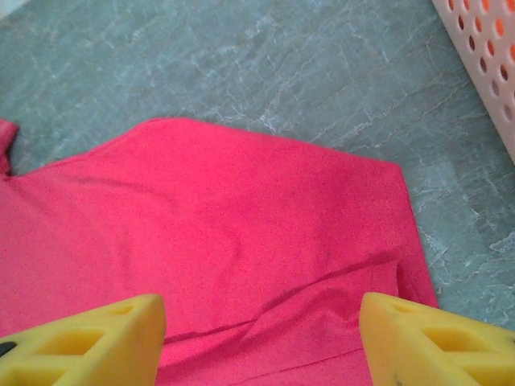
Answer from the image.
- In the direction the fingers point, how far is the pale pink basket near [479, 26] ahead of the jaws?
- 11.0 centimeters forward.
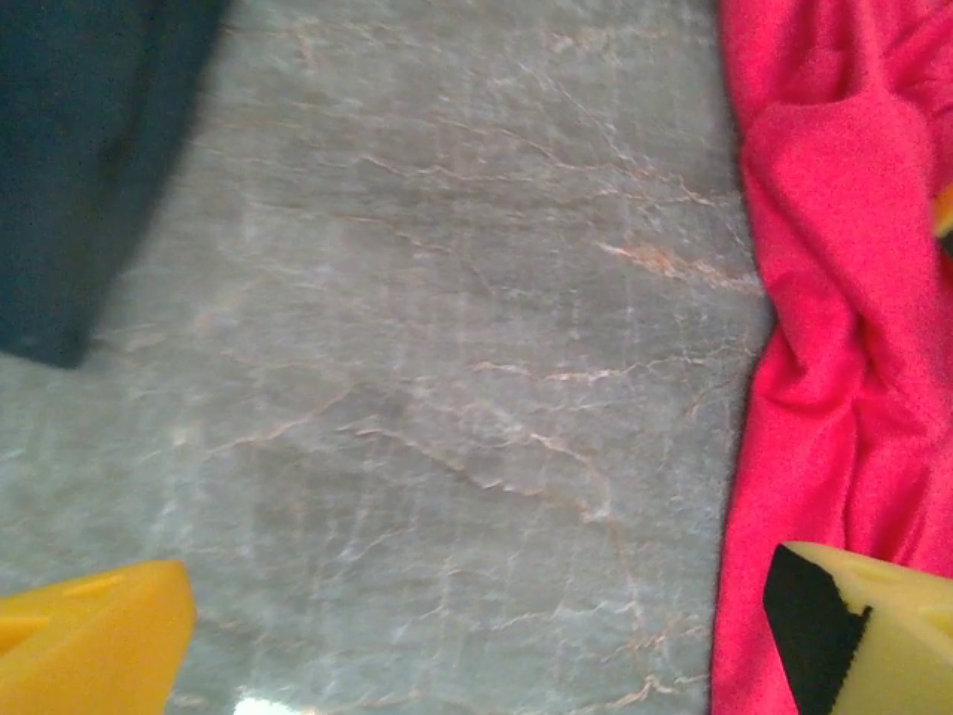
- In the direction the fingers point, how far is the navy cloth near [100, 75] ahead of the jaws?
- 12.7 centimeters forward.
